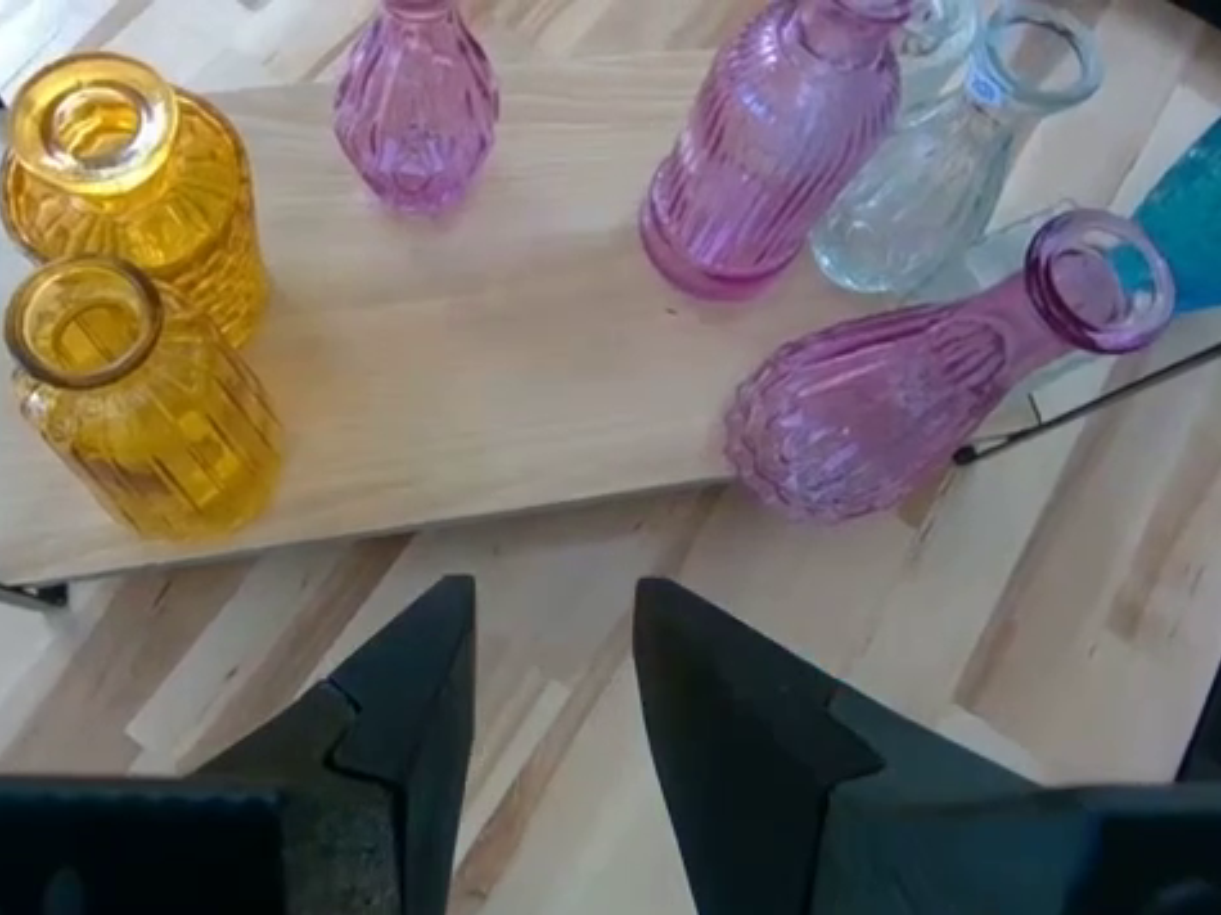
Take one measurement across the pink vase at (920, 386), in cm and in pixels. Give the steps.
Actual size ≈ 14.2 cm
Edges: (738, 473), (1168, 270)
Size in pixels = √((1168 - 738)² + (473 - 270)²) = 476 px
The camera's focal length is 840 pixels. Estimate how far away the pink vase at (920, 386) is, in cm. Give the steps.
Depth = focal length × actual size / size in pixels = 840 × 14.2 / 476 = 25.1 cm
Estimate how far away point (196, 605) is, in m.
0.33
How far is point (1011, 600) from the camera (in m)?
0.36
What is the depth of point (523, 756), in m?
0.32
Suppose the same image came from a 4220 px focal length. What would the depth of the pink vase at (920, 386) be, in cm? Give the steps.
Depth = focal length × actual size / size in pixels = 4220 × 14.2 / 476 = 125.9 cm
